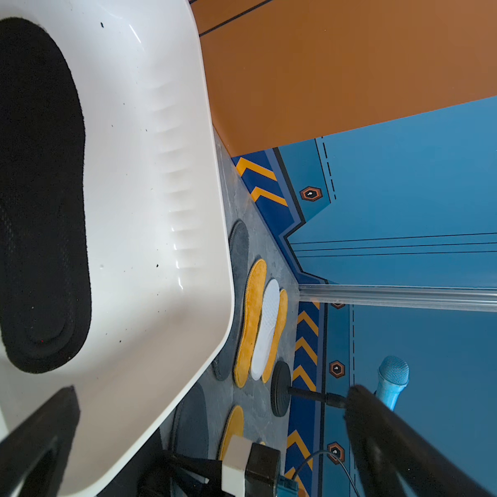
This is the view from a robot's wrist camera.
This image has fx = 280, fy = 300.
Would the hand remain short of the black insole at (22, 111) following a 20 cm forward move along its axis? (Y/N)
N

Determine the left-right offset of the black insole at (22, 111) from the fingertips.
The left/right gap between the gripper fingers and the black insole at (22, 111) measures 13.5 cm to the left.

Up or down in my own frame, to aim at the black insole at (22, 111)?
To be aimed dead at the black insole at (22, 111), I should move in my camera view up.

